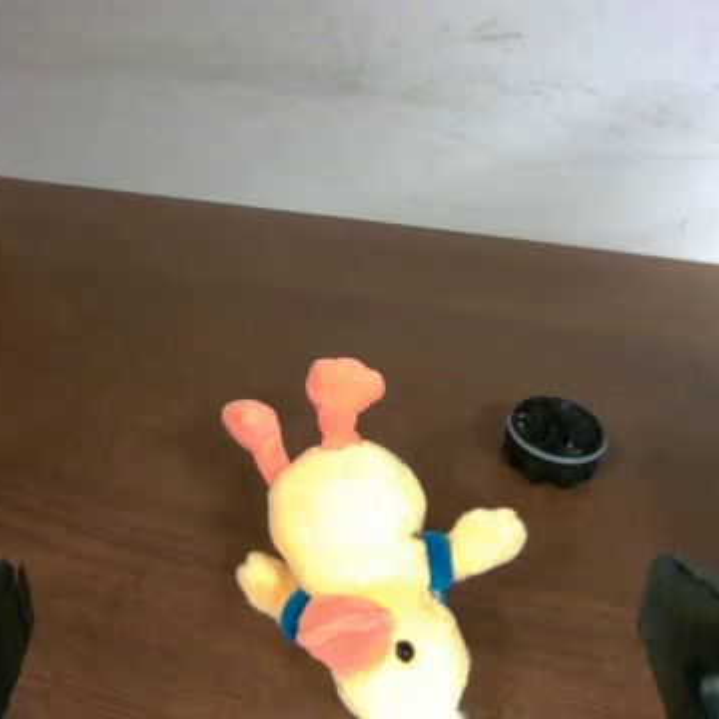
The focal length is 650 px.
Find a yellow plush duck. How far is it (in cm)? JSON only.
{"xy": [352, 596], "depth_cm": 22.7}
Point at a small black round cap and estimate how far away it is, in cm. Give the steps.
Position in the image: (558, 442)
Edge pixels: (506, 434), (605, 449)
Size in pixels = sqrt((605 - 506)^2 + (449 - 434)^2) = 100 px
True size: about 5.1 cm
Distance = focal length * true size / size in pixels = 650 * 5.1 / 100 = 33.1 cm
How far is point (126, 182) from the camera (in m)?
0.671
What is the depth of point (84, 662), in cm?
25.8
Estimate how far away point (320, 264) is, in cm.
55.1
